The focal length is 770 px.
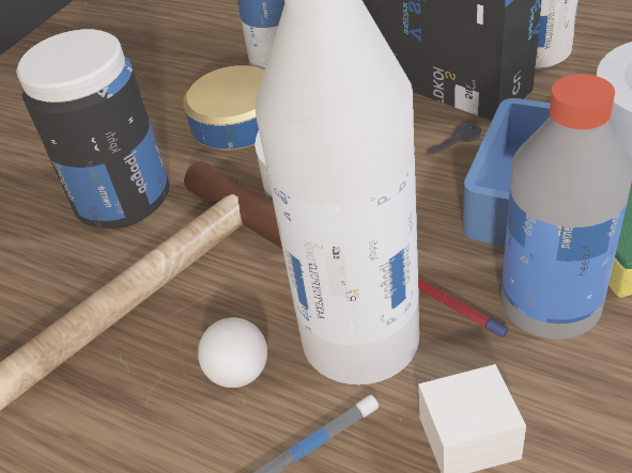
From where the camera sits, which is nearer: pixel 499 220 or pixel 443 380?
pixel 443 380

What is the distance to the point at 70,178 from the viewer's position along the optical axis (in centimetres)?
56.5

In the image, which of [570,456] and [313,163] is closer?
[313,163]

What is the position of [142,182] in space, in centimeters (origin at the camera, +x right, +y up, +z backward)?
(-13.1, 4.1, -58.1)

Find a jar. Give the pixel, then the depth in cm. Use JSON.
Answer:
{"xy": [94, 127], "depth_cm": 53.1}

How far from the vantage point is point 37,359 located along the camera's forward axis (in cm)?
49.0

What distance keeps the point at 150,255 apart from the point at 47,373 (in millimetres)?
104

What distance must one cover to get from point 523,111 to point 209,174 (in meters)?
0.243

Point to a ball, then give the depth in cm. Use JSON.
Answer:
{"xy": [232, 352], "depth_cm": 45.6}

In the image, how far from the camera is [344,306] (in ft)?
1.393

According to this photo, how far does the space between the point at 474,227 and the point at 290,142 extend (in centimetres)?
23.1

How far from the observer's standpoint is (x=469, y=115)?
0.654 metres

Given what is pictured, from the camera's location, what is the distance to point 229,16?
0.825 metres

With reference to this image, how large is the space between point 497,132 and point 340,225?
0.233 meters

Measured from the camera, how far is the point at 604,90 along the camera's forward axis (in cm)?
39.1

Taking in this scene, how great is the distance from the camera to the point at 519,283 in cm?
46.9

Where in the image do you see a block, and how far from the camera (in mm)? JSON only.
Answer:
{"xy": [471, 421], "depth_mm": 412}

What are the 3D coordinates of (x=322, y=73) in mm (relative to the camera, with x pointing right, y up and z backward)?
(3, 71, -334)

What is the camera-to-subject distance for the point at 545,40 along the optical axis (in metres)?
0.663

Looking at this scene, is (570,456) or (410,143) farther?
(570,456)
